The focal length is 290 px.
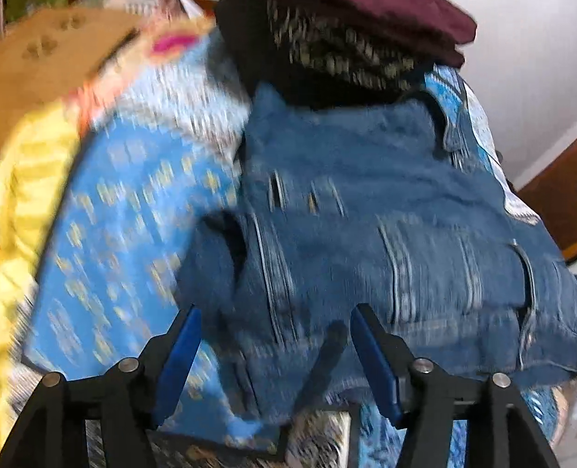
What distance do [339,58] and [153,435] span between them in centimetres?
36.8

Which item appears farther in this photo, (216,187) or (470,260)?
(216,187)

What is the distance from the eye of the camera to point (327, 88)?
293mm

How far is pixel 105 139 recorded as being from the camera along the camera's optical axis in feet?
0.54

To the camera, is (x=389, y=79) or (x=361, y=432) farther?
(x=389, y=79)

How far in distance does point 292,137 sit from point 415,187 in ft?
0.39

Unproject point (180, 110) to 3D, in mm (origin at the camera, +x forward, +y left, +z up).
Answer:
(206, 87, 101)

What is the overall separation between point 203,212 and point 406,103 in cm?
25.8

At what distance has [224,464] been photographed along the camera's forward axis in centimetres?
12.8

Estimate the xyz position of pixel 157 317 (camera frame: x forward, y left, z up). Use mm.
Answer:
(156, 80, -51)

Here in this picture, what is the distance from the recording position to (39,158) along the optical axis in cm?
15.4

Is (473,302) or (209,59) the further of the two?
(209,59)

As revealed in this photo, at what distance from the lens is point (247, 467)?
0.420 feet

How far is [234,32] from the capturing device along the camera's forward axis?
29.4 centimetres

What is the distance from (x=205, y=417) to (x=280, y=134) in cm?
21.9

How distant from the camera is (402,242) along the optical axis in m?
0.14

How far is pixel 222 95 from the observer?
0.25m

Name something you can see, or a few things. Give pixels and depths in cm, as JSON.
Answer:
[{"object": "somewhat blurred denim jacket", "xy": [391, 235], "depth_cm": 14.6}]
